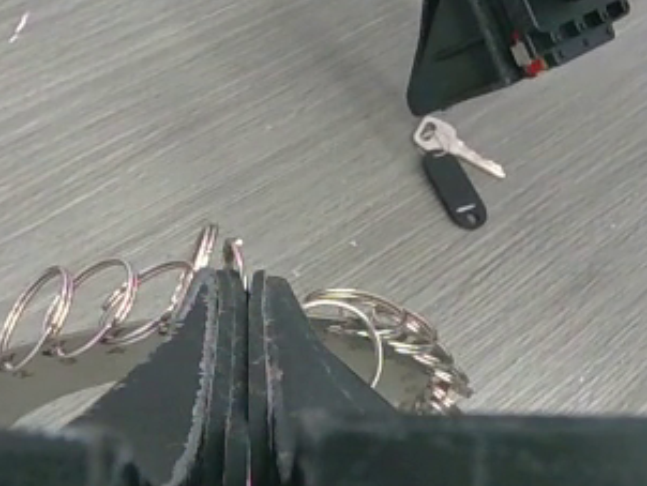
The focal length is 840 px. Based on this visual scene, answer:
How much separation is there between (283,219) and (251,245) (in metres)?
0.022

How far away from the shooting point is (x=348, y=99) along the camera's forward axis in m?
0.459

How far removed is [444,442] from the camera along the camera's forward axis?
1.39 inches

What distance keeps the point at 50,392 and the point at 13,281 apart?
0.055 meters

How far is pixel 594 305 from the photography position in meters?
0.429

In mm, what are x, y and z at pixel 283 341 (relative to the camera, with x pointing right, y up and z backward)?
(-5, -12, -105)

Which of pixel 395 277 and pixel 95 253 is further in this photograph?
pixel 395 277

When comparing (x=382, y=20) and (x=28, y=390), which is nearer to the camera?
(x=28, y=390)

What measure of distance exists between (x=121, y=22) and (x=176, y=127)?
0.076 m

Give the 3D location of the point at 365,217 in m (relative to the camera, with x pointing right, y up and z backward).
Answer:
(0.020, 0.013, -0.425)

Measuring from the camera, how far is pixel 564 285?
431 mm

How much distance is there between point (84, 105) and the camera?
1.381 feet

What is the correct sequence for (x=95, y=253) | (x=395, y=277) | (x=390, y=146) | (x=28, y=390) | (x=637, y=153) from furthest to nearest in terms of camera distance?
(x=637, y=153) → (x=390, y=146) → (x=395, y=277) → (x=95, y=253) → (x=28, y=390)

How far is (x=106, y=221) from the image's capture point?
39.4 centimetres

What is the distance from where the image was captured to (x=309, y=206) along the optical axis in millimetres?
421

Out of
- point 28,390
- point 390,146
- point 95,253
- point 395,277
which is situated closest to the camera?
point 28,390

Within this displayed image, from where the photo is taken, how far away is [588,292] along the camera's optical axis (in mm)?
432

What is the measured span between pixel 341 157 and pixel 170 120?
9.1cm

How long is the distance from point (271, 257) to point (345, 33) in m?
0.155

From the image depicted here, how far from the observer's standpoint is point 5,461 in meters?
0.034

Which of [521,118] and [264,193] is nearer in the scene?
[264,193]

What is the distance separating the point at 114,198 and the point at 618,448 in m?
0.383

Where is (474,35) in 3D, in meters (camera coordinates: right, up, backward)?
(0.067, 0.092, -0.372)
